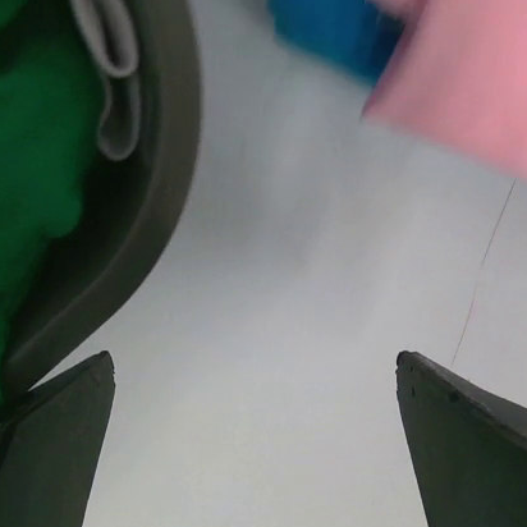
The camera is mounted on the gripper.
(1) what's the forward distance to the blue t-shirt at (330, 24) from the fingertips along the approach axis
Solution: 5 centimetres
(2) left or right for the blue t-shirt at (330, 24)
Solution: right
